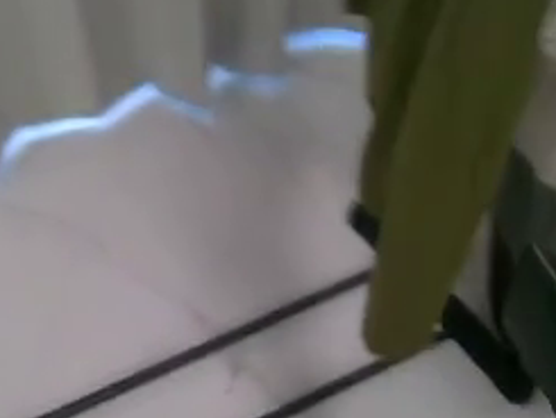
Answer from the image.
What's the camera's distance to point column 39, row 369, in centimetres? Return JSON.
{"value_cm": 105.0}

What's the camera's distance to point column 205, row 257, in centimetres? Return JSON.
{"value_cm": 121.5}

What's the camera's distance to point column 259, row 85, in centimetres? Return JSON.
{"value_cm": 152.1}

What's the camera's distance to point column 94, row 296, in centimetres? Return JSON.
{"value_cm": 114.7}

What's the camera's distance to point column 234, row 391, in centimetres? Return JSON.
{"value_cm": 104.3}

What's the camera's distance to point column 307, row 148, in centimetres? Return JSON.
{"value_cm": 140.9}

